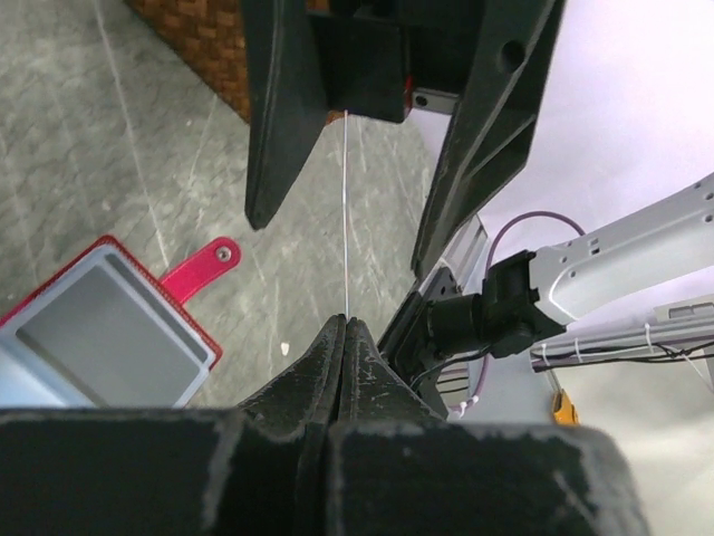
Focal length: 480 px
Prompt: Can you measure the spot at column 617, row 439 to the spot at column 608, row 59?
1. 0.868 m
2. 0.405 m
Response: 1

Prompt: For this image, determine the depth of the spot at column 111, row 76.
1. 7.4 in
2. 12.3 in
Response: 2

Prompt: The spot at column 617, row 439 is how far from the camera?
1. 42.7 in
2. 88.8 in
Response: 1

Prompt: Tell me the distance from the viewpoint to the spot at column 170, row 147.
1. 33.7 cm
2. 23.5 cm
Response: 1

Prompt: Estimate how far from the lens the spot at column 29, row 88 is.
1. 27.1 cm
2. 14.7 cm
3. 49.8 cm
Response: 1

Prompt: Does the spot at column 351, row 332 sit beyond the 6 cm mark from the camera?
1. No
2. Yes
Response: 2

